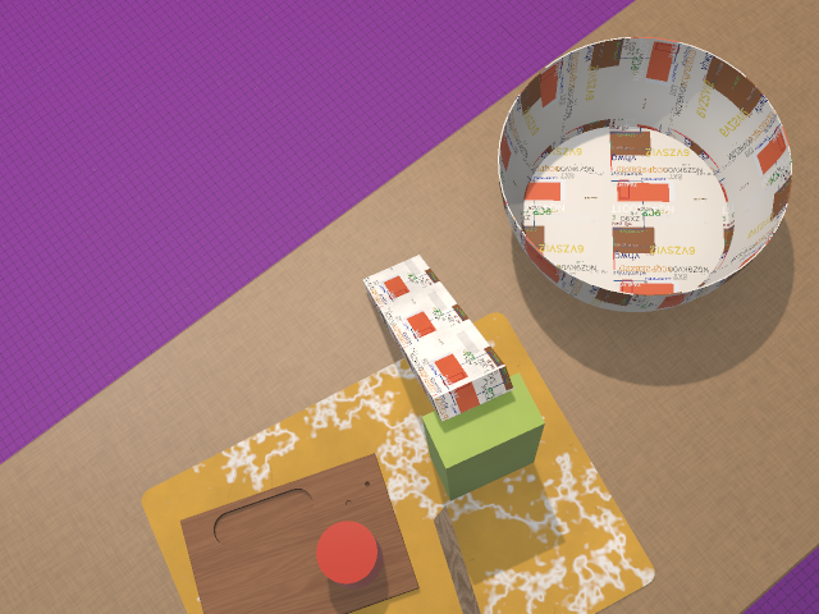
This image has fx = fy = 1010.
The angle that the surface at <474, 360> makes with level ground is 43°.
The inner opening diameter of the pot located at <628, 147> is 24.2 centimetres.
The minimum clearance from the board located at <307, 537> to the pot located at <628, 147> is 21.5 centimetres.
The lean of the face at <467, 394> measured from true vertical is 43°.
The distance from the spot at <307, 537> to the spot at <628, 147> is 47.4 centimetres.
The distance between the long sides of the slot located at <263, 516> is 2.9 centimetres.
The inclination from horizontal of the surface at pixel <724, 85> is 83°.
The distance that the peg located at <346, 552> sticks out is 5.4 centimetres.
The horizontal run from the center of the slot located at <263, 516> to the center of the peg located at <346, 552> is 8.7 centimetres.
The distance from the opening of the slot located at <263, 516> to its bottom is 0.6 centimetres.
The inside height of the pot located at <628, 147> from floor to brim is 10.9 centimetres.
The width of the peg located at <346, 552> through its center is 4.9 centimetres.
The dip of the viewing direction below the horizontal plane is 70°.
